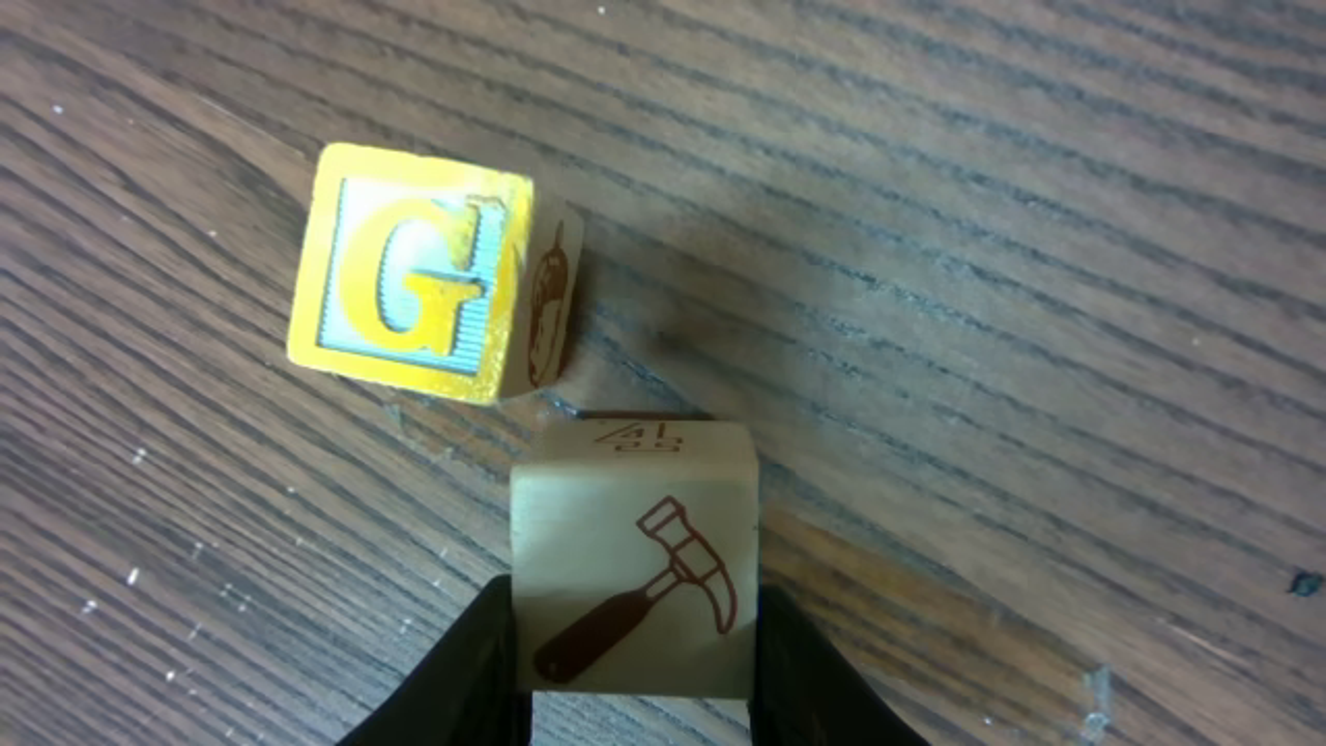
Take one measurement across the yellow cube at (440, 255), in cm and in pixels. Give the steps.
Real size: about 2.9 cm
Edge pixels: (416, 387), (457, 163)
Apparent size = sqrt((457 - 416)^2 + (387 - 163)^2) = 228 px
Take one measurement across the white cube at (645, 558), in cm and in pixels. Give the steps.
Real size: about 3.0 cm
Edge pixels: (514, 558), (757, 558)
Apparent size = 757 - 514 = 243 px
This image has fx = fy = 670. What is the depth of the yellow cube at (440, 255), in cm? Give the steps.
Depth = focal length * real size / apparent size = 670 * 2.9 / 228 = 8.5 cm
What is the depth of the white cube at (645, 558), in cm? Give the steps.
Depth = focal length * real size / apparent size = 670 * 3.0 / 243 = 8.3 cm
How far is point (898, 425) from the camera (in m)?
0.110
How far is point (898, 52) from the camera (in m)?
0.109
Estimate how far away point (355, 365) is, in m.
0.087
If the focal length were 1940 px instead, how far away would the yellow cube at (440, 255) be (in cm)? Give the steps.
Depth = focal length * real size / apparent size = 1940 * 2.9 / 228 = 24.7 cm
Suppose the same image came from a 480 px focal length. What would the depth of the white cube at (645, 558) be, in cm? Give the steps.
Depth = focal length * real size / apparent size = 480 * 3.0 / 243 = 5.9 cm
